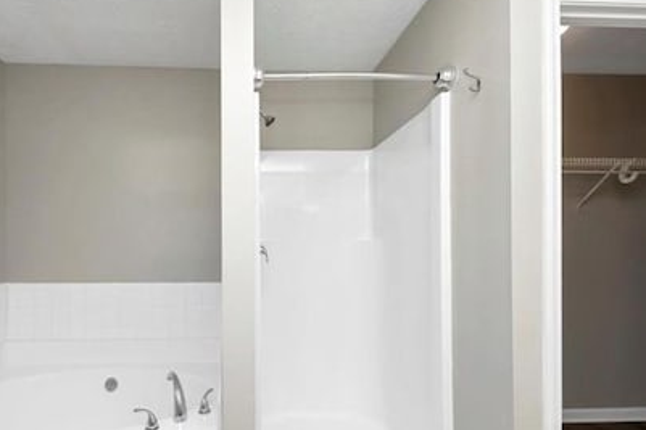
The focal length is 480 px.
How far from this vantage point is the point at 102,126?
2975 millimetres

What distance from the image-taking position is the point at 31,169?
2851 millimetres

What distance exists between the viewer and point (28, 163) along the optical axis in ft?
9.35

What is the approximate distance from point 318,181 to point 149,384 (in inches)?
64.5

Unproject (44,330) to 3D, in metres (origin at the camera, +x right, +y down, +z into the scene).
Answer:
(-1.78, 0.74, 2.78)

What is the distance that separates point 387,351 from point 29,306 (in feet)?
7.43

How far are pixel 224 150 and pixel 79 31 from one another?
1.49m

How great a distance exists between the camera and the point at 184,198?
3053 millimetres

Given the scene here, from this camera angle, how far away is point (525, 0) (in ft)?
5.64

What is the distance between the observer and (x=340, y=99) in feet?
10.8

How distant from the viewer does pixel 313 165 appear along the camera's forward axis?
3151 mm

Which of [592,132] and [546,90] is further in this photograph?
[592,132]

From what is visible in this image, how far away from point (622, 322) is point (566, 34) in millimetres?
1907

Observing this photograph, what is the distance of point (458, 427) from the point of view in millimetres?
2042

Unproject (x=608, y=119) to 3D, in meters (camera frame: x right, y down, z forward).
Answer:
(1.88, -0.62, 3.56)

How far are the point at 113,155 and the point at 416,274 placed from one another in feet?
6.61

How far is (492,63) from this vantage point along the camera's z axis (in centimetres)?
182

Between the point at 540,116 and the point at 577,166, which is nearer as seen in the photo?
the point at 540,116

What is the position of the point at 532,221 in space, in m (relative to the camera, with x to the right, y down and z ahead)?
(0.67, 0.03, 1.68)

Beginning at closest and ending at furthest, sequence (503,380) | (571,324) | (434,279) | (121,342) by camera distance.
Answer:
(503,380)
(434,279)
(121,342)
(571,324)

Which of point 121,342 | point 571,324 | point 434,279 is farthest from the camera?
point 571,324

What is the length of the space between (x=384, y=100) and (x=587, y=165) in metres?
1.37

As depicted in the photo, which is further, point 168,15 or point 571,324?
point 571,324
